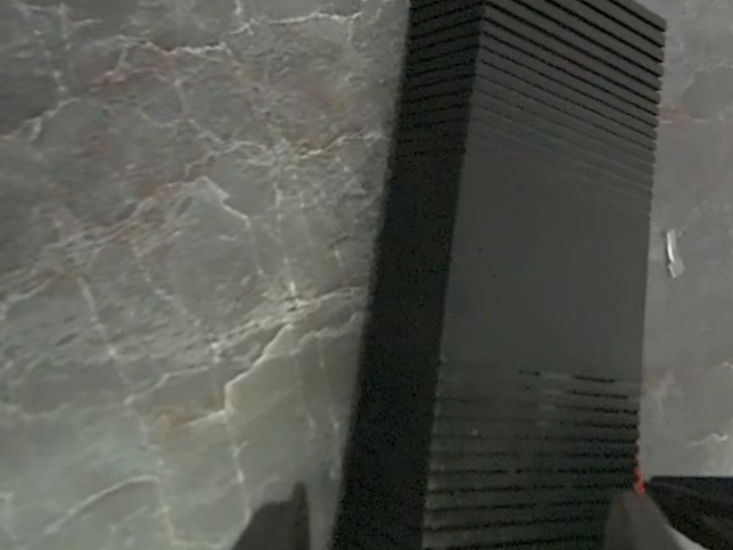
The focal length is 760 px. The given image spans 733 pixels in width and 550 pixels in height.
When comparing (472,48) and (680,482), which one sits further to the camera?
(680,482)

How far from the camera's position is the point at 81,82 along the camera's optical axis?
5.46 inches

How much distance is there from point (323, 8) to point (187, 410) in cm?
8.1

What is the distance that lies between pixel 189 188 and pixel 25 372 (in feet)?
0.128

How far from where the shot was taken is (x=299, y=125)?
163mm

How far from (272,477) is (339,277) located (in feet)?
0.127

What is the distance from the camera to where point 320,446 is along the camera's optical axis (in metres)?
0.171

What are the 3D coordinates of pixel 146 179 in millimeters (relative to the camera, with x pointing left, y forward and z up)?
(40, 146, 18)

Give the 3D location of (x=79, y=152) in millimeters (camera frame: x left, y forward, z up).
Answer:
(50, 139, 21)

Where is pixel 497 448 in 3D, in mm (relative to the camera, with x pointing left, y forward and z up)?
(-27, 163, -31)

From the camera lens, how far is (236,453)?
0.160 meters

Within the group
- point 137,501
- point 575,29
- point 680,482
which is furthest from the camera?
point 680,482

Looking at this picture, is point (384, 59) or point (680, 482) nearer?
point (384, 59)

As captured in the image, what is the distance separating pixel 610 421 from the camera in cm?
18.2

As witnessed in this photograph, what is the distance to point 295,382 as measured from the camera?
16.7 centimetres

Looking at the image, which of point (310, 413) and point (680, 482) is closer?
point (310, 413)

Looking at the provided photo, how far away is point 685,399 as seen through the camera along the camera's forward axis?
9.63 inches

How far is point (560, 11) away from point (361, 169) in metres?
0.058

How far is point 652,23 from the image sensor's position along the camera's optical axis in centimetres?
18.8

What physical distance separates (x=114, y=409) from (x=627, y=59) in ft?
0.444

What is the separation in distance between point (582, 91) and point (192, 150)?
89mm

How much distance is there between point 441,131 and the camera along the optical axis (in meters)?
0.163

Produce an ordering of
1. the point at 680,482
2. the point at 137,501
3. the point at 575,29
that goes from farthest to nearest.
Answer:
1. the point at 680,482
2. the point at 575,29
3. the point at 137,501
